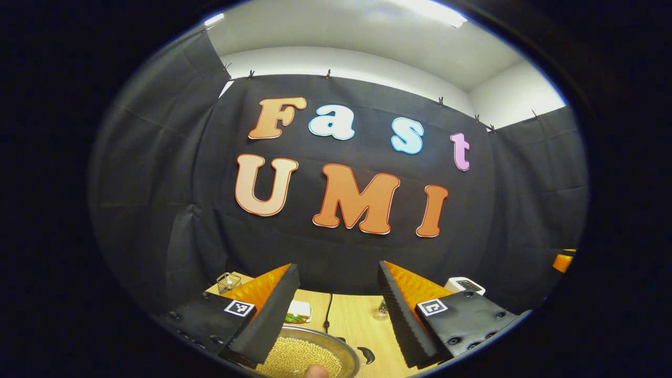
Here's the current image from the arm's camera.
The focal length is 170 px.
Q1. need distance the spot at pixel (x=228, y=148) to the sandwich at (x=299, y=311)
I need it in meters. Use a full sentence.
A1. The distance from the spot at pixel (x=228, y=148) to the sandwich at (x=299, y=311) is 0.917 m.

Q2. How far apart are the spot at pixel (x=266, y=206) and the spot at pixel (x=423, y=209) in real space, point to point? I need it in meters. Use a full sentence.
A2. The distance of the spot at pixel (x=266, y=206) from the spot at pixel (x=423, y=209) is about 0.744 m.

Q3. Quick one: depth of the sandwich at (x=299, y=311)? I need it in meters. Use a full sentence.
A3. The sandwich at (x=299, y=311) lies at roughly 0.404 m from the camera.

